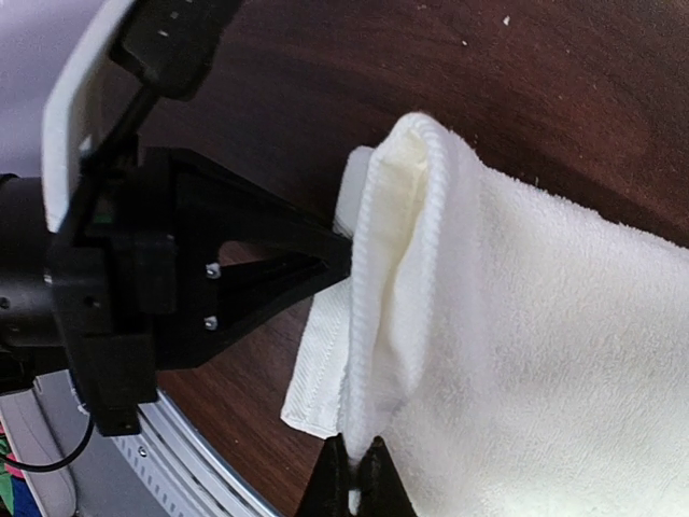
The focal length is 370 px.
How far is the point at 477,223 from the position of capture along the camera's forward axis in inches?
4.41

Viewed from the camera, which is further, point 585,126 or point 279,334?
point 279,334

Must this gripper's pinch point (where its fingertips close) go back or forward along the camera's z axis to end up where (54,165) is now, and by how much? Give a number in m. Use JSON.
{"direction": "back", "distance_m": 0.026}

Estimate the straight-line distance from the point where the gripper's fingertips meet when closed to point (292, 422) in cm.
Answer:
8.9

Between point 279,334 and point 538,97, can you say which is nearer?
point 538,97

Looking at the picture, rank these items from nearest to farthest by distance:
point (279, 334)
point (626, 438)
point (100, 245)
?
point (100, 245)
point (626, 438)
point (279, 334)

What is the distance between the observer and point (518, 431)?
109 millimetres

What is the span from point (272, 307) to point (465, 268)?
0.07m

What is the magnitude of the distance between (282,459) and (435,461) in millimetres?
109

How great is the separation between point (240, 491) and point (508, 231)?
0.23 meters

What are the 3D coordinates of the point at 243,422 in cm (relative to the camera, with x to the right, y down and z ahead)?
(-6.3, 9.9, 19.6)

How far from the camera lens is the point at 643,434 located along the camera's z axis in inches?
3.55

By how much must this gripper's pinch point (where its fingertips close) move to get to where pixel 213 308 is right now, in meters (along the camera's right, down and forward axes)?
(-0.045, -0.038, 0.018)

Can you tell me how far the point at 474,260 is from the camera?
113 millimetres

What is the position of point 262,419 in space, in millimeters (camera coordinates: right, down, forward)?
(-50, 92, 189)

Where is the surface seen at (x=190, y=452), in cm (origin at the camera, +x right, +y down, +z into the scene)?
(-11.7, 14.4, 22.3)

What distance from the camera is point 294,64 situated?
168 mm

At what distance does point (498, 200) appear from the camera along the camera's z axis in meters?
0.11

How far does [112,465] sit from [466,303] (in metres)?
0.40

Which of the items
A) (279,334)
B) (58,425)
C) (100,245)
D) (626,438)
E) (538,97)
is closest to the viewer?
(100,245)

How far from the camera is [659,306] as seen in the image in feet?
0.31

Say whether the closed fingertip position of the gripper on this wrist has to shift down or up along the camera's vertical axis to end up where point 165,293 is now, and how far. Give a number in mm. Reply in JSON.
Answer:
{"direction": "up", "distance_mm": 46}

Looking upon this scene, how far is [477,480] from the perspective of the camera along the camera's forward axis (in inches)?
4.38

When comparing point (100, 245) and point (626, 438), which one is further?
point (626, 438)

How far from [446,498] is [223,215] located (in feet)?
0.41

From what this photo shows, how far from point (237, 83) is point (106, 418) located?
7.05 inches

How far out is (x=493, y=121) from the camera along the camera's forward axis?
0.13 metres
